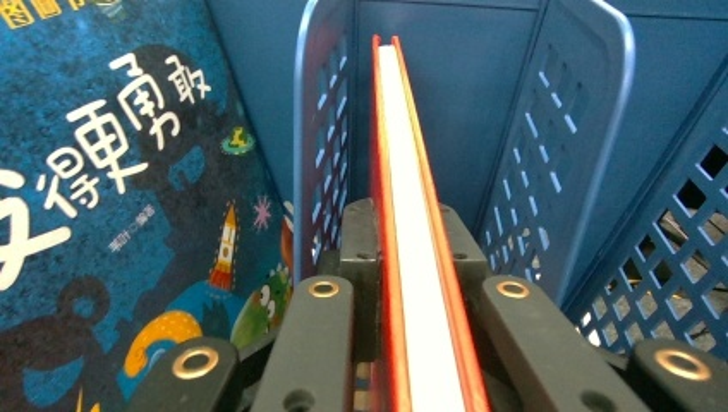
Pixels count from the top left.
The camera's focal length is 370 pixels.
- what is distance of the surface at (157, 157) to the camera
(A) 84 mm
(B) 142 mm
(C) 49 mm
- B
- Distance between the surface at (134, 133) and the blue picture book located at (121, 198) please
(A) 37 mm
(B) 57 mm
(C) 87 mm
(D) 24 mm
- D
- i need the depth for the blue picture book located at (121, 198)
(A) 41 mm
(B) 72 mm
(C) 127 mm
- C
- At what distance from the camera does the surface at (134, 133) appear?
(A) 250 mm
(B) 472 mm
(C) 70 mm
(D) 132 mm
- D
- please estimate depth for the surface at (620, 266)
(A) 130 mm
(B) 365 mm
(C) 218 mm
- C
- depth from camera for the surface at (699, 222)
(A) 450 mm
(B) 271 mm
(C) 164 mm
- C
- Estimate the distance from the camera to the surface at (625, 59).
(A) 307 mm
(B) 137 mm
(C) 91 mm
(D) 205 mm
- C
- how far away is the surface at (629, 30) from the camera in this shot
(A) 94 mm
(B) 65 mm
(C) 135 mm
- A
